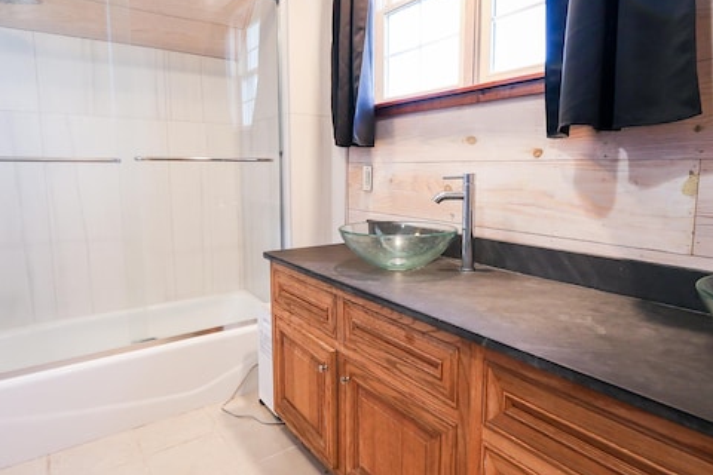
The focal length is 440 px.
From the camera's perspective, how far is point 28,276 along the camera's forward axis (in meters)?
2.38

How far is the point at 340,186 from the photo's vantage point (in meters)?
2.17

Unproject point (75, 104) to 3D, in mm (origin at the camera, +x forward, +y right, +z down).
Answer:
(2409, -1501, -715)

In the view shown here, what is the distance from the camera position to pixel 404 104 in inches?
68.7

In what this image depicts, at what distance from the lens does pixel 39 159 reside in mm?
2330

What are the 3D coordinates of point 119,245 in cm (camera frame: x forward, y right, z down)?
(259, -135, 4)

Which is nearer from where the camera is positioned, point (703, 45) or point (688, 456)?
point (688, 456)

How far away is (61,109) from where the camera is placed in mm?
2383

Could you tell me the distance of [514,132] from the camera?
136cm

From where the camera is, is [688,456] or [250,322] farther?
[250,322]

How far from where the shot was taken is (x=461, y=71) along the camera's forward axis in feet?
5.02

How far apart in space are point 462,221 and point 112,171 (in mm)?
2051

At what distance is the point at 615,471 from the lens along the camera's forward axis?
0.67 metres

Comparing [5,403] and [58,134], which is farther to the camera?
[58,134]

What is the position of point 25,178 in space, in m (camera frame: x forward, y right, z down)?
(2.33, -1.69, -0.30)

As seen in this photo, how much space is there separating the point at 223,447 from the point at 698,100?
1.92 metres

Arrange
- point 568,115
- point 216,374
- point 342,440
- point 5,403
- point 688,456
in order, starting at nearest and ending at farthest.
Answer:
point 688,456 < point 568,115 < point 342,440 < point 5,403 < point 216,374

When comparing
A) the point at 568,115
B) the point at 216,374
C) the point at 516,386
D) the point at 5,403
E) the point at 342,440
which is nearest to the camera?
the point at 516,386

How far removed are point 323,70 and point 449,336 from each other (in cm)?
165

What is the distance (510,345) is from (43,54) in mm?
2664

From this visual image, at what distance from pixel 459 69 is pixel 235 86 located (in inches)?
62.8

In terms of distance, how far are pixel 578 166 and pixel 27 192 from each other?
2581 mm

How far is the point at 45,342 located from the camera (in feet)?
7.60
